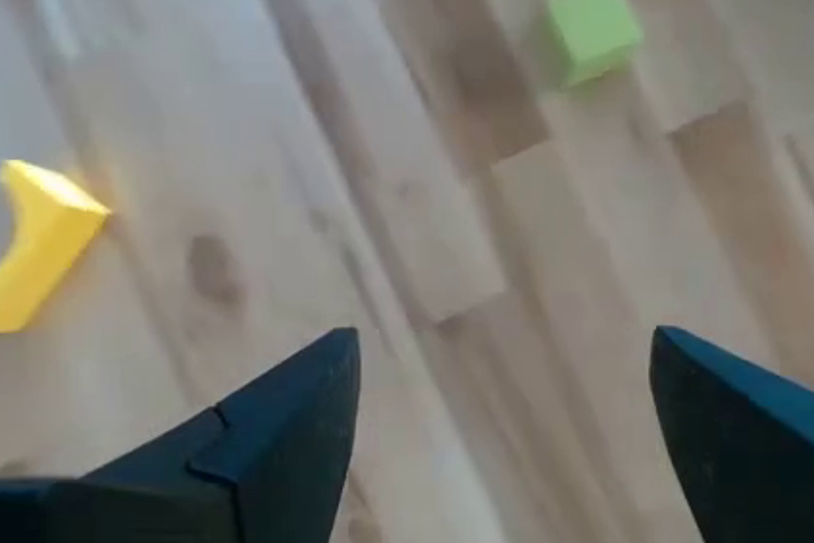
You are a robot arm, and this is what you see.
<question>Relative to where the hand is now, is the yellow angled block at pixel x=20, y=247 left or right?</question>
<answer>Left.</answer>
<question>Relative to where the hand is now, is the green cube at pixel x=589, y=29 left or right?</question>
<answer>Right.</answer>
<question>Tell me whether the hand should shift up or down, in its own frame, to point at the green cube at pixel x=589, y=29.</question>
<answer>Up.</answer>
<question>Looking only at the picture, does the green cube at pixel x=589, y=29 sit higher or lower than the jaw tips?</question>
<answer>Higher.</answer>
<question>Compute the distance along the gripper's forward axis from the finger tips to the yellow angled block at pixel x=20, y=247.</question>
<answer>12 centimetres.</answer>
